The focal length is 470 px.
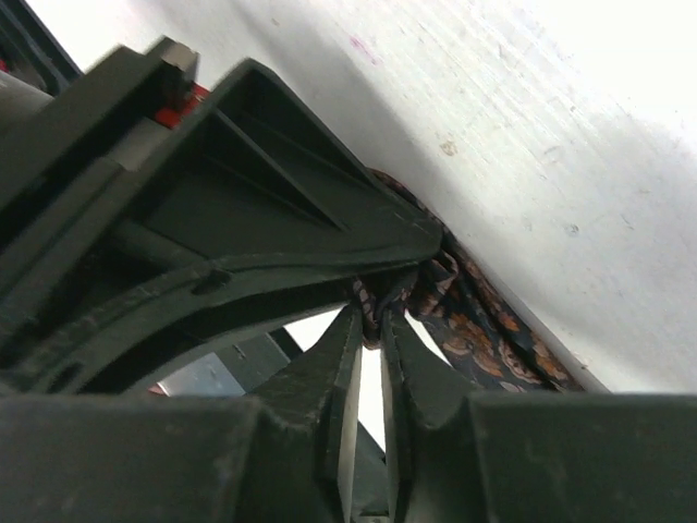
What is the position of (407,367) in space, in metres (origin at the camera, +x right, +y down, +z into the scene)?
(0.012, 0.021, 0.095)

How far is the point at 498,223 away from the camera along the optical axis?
0.468 feet

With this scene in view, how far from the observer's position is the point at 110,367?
0.417 feet

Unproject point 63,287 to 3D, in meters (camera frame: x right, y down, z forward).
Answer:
(-0.052, 0.005, 0.089)

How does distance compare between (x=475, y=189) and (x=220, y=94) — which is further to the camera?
(x=475, y=189)

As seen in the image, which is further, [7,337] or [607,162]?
[607,162]

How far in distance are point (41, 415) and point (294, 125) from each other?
0.120m

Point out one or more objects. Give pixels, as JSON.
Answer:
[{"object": "folded tie", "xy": [467, 320]}]

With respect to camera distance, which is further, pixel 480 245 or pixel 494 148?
pixel 480 245

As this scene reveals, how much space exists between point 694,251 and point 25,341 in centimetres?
13.8

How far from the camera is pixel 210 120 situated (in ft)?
0.403

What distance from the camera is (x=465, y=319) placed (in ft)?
0.545

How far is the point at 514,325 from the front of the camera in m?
0.155

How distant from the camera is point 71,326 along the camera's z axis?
0.086 meters

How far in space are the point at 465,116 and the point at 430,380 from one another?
0.262ft

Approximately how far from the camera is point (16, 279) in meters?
0.083

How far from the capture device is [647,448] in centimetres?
3.0

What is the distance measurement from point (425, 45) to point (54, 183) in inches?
3.86
